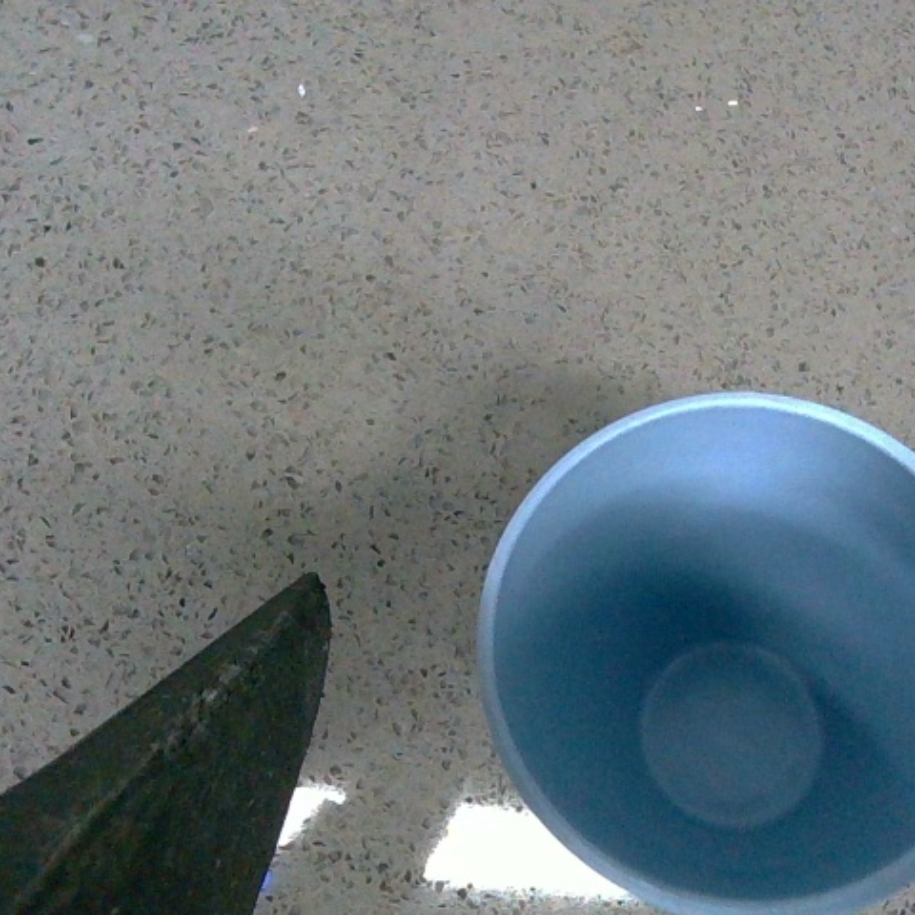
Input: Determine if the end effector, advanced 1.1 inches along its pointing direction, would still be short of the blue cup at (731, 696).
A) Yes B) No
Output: A
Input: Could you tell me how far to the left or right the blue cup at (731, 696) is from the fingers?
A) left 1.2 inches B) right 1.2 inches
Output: B
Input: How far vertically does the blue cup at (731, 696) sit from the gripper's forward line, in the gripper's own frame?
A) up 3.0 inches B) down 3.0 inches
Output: B
